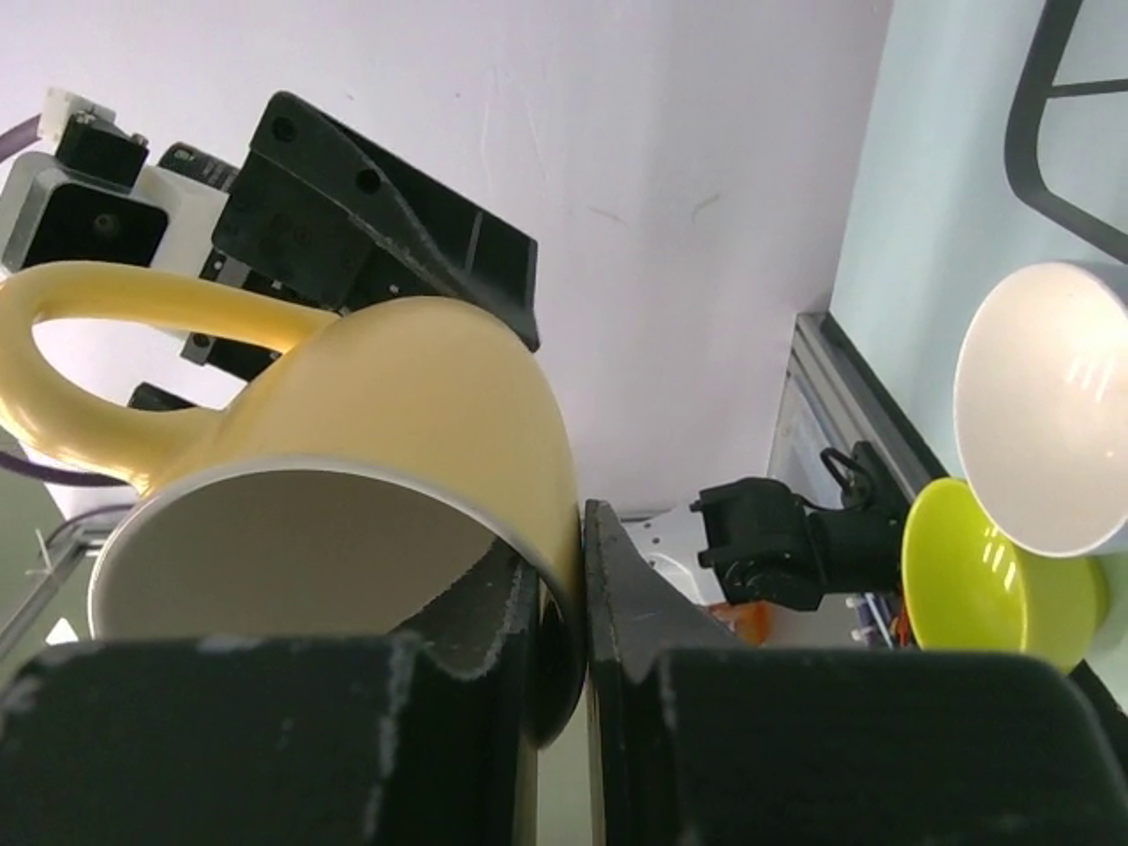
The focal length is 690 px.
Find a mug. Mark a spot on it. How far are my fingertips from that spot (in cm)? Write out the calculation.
Where the fingertips would meet: pixel (566, 505), depth ≈ 14.9 cm
Mug: pixel (1040, 404), depth ≈ 31.5 cm
Forward = object depth - fingertip depth = 31.5 - 14.9 = 16.6 cm
Right of the fingertips ≈ 21.8 cm
Down from the fingertips ≈ -2.7 cm
Total distance = √(forward² + right² + down²) = √(16.6² + 21.8² + (-2.7)²) = 27.5 cm
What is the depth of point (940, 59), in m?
0.454
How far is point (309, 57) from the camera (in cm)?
59.8
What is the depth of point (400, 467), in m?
0.092
